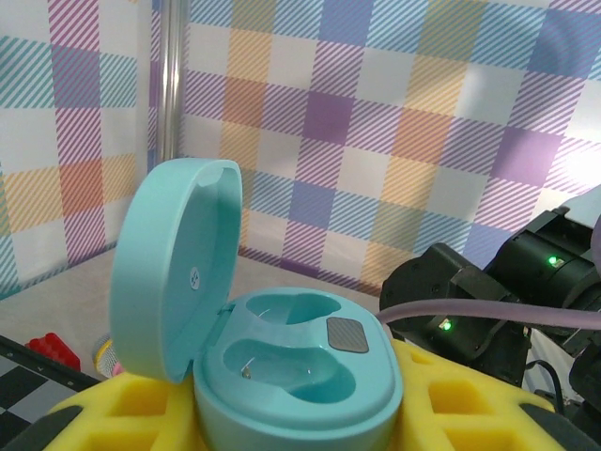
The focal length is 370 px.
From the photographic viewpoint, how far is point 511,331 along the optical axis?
0.266 metres

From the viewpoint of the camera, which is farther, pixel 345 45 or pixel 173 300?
pixel 345 45

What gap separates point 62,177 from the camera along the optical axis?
1.941ft

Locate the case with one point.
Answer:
[300,376]

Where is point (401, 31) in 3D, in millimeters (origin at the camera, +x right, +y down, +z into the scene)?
(182, -333, 625)

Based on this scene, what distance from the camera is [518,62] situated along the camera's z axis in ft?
1.933

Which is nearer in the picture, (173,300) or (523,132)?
(173,300)

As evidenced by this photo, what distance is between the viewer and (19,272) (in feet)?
1.826

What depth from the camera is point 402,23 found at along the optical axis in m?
0.621

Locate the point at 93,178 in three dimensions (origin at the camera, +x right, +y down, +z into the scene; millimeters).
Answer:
(-360, -87, 653)

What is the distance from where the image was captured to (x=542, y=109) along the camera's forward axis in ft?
1.962

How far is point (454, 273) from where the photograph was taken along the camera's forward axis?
9.16 inches

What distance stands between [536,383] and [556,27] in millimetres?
540

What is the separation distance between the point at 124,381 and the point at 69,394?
35.3cm

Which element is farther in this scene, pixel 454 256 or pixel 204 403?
pixel 454 256

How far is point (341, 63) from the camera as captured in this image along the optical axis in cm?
66.9

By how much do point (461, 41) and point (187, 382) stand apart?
69.7 centimetres

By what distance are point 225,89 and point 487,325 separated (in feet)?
2.194
